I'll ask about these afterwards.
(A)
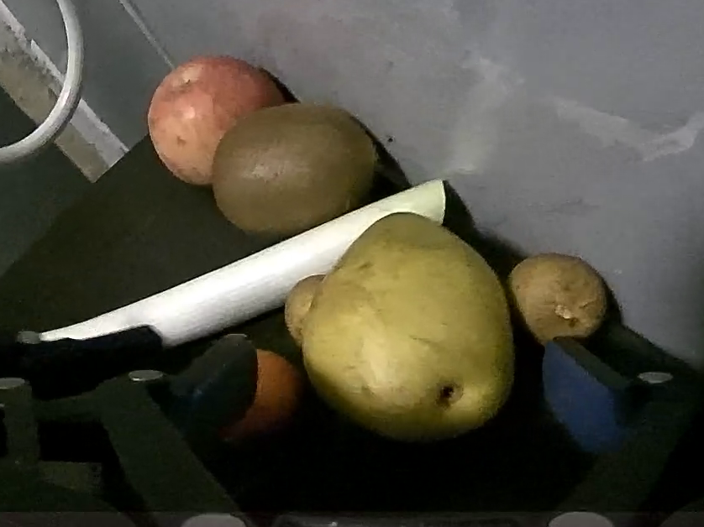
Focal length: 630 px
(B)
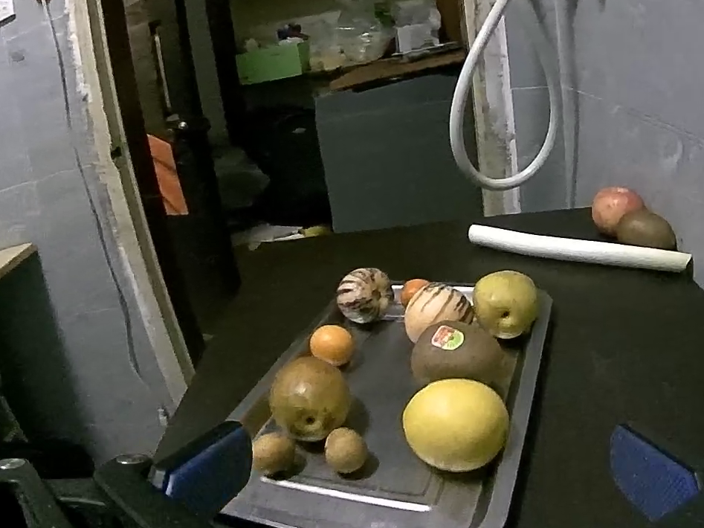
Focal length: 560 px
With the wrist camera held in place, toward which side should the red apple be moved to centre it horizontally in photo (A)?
right
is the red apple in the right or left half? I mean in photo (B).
right
